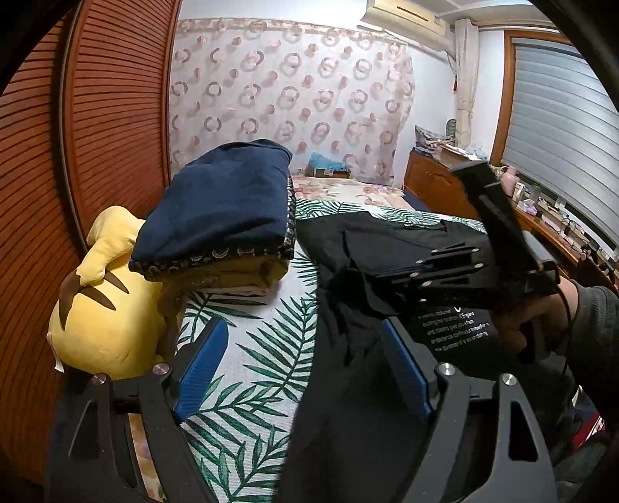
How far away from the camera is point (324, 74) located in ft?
4.959

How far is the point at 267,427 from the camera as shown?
0.124 m

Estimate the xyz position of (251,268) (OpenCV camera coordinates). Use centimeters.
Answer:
(-4.6, 0.7, 20.8)

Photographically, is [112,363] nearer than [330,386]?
No

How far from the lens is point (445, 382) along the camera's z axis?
6.2 centimetres

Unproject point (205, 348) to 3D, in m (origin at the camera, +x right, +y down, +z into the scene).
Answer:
(-0.041, 0.037, 0.088)

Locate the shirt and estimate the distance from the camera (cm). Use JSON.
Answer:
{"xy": [457, 329], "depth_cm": 20.5}

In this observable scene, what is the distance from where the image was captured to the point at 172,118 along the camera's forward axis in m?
1.501

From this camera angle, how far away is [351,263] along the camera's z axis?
258mm

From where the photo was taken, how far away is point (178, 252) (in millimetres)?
185

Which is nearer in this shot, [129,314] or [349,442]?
[349,442]

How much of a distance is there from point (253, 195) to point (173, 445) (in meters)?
0.213

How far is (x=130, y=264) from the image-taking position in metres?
0.188

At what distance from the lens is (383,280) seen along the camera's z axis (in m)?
0.226

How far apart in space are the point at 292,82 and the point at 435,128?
1449 millimetres

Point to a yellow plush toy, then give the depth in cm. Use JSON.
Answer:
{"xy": [105, 310], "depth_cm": 26.7}

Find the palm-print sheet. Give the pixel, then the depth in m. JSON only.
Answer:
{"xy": [271, 348], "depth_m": 0.175}

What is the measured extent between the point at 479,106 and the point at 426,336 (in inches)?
94.50

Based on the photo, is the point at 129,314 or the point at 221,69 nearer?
the point at 129,314

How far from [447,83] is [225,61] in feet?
6.772
